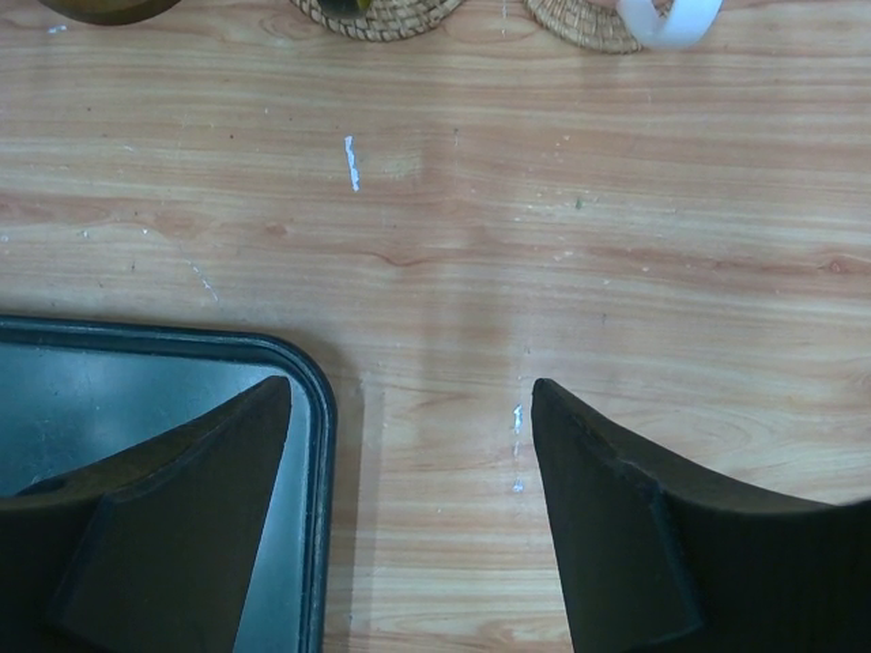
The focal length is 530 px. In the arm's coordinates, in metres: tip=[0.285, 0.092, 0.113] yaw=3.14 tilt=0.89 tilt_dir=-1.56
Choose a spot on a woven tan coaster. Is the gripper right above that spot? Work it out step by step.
Woven tan coaster: at (418, 21)
Spot straight below the gripper: (421, 369)
Error right in the picture ≈ 0.000 m
Error up in the picture ≈ 0.160 m
Picture right, in the arm's axes = (cos(yaw), sin(yaw)) = (cos(3.14), sin(3.14)) = (-1.000, 0.002)
Picture up, in the arm's axes = (-sin(yaw), cos(yaw)) = (-0.002, -1.000)
Move = error right · picture right + error up · picture up = 0.000 · (-1.000, 0.002) + 0.160 · (-0.002, -1.000) = (0.000, -0.160) m
Goal = tip + move = (0.285, 0.092) + (0.000, -0.160) = (0.285, -0.068) m
Length of the move = √(0.000² + (-0.160)²) = 0.160 m
Lined up (within 0.02 m)? 0.160 ≥ 0.02, so no
